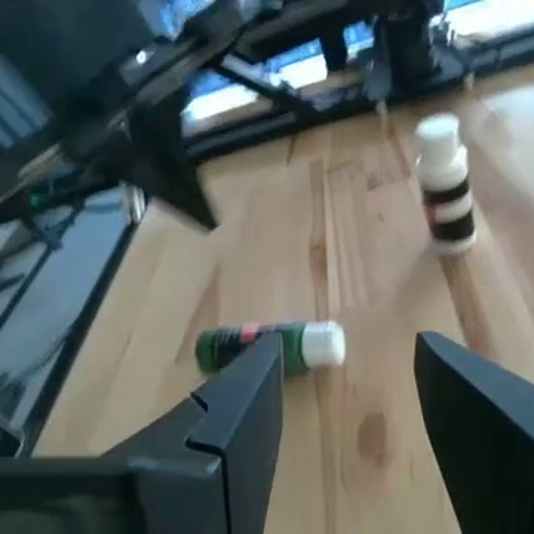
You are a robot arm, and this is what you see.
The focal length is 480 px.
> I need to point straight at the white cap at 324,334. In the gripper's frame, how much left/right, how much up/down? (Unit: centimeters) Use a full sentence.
The in-plane displacement from the gripper axis to the white cap at 324,334 amounts to 0.3 cm left and 9.2 cm down.
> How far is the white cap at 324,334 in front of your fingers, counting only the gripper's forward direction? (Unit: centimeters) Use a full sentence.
Counting only the direction the gripper points, the white cap at 324,334 is ahead of the jaw tips by 17.5 cm.
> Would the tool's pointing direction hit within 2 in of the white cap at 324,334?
No
